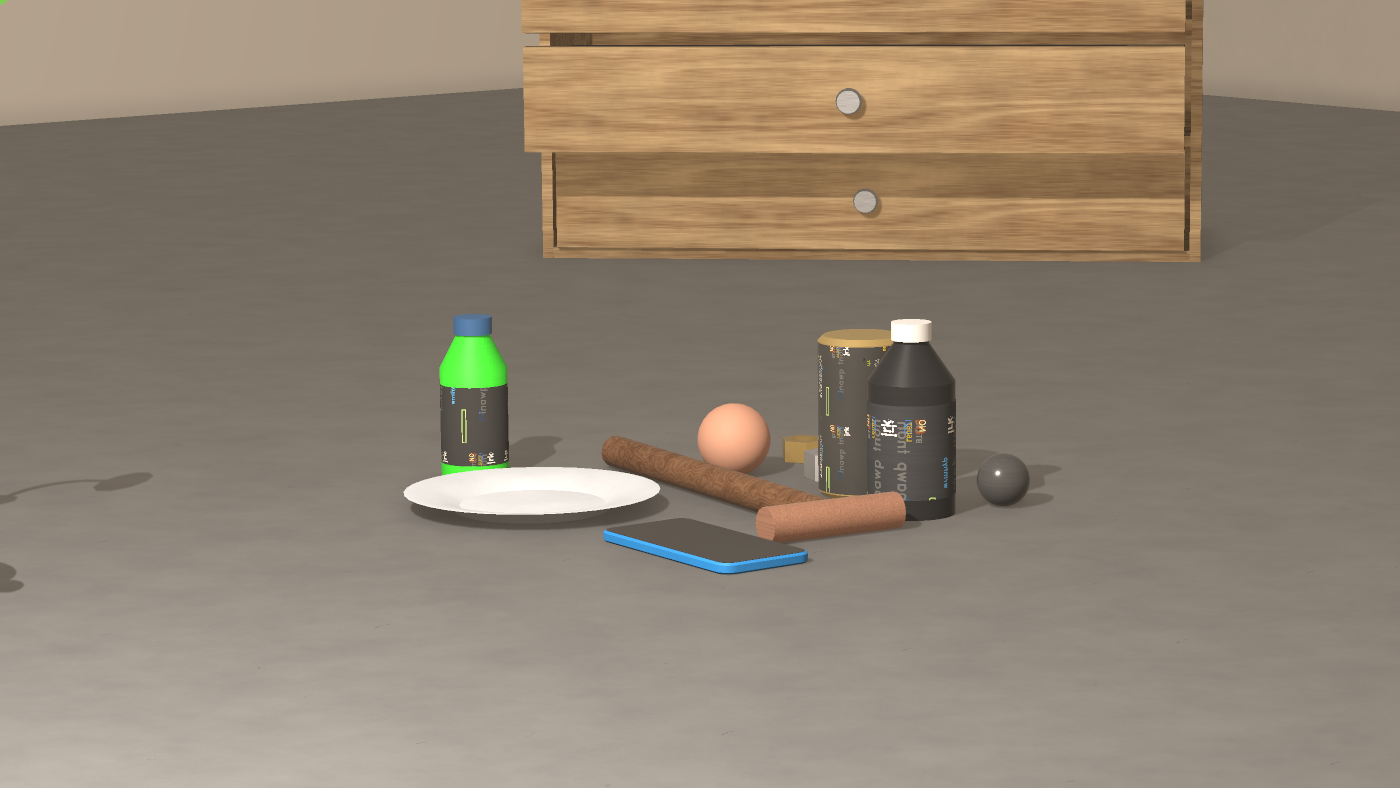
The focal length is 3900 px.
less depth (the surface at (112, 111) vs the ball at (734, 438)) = The ball at (734, 438)
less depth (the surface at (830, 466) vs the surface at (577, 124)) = The surface at (830, 466)
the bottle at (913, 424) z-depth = 2.8 metres
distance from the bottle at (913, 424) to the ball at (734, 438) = 0.2 metres
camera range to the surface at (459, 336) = 3.0 metres
